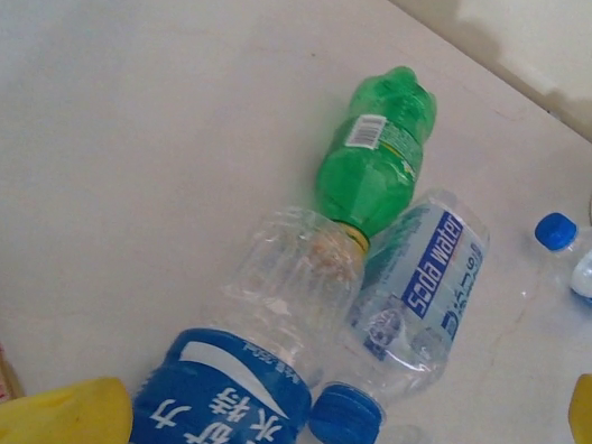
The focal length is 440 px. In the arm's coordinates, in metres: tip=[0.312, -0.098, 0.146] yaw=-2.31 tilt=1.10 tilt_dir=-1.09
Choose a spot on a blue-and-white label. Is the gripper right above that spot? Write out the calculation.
Blue-and-white label: pixel (222, 409)
Spot straight below the gripper: (233, 432)
Gap right in the image ≈ -0.004 m
Gap up in the image ≈ 0.007 m
Image right, in the arm's axes = (cos(yaw), sin(yaw)) = (cos(-2.31), sin(-2.31)) = (-0.674, -0.739)
Image up, in the arm's axes = (-sin(yaw), cos(yaw)) = (0.739, -0.674)
Move = gap right * image right + gap up * image up = -0.004 * (-0.674, -0.739) + 0.007 * (0.739, -0.674) = (0.008, -0.002) m
New position = tip + move = (0.312, -0.098) + (0.008, -0.002) = (0.320, -0.100) m
Distance to move = sqrt(0.008^2 + (-0.002)^2) = 0.008 m
Lined up (within 0.02 m)? 0.008 < 0.02, so yes
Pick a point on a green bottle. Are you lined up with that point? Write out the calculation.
Green bottle: pixel (369, 168)
Spot straight below the gripper: (233, 432)
Gap right in the image ≈ 0.065 m
Gap up in the image ≈ 0.141 m
Image right, in the arm's axes = (cos(yaw), sin(yaw)) = (cos(-2.31), sin(-2.31)) = (-0.674, -0.739)
Image up, in the arm's axes = (-sin(yaw), cos(yaw)) = (0.739, -0.674)
Move = gap right * image right + gap up * image up = 0.065 * (-0.674, -0.739) + 0.141 * (0.739, -0.674) = (0.060, -0.143) m
New position = tip + move = (0.312, -0.098) + (0.060, -0.143) = (0.372, -0.241) m
Distance to move = sqrt(0.060^2 + (-0.143)^2) = 0.155 m
Lined up (within 0.02 m)? 0.155 >= 0.02, so no
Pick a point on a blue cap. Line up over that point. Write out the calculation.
Blue cap: pixel (347, 417)
Spot straight below the gripper: (233, 432)
Gap right in the image ≈ 0.059 m
Gap up in the image ≈ 0.012 m
Image right, in the arm's axes = (cos(yaw), sin(yaw)) = (cos(-2.31), sin(-2.31)) = (-0.674, -0.739)
Image up, in the arm's axes = (-sin(yaw), cos(yaw)) = (0.739, -0.674)
Move = gap right * image right + gap up * image up = 0.059 * (-0.674, -0.739) + 0.012 * (0.739, -0.674) = (-0.031, -0.052) m
New position = tip + move = (0.312, -0.098) + (-0.031, -0.052) = (0.281, -0.150) m
Distance to move = sqrt((-0.031)^2 + (-0.052)^2) = 0.061 m
Already lined up (within 0.02 m)? 0.061 >= 0.02, so no
